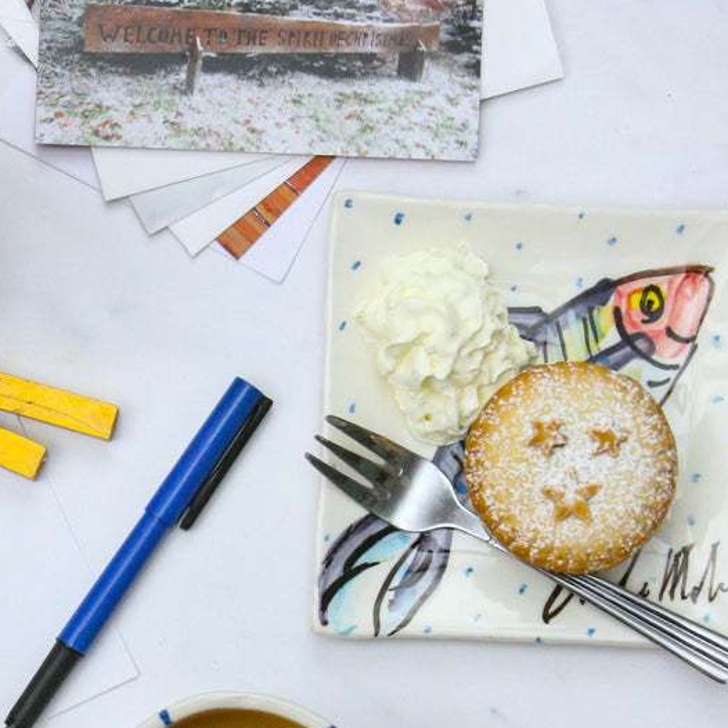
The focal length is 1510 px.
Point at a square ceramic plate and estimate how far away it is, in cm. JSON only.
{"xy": [572, 316], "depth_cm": 49.8}
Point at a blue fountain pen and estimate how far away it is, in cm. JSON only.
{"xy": [141, 546], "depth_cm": 49.6}
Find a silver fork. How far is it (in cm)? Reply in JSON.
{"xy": [440, 505], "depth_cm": 48.9}
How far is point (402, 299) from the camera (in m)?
0.481
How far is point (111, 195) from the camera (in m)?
0.505
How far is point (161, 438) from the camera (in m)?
0.506
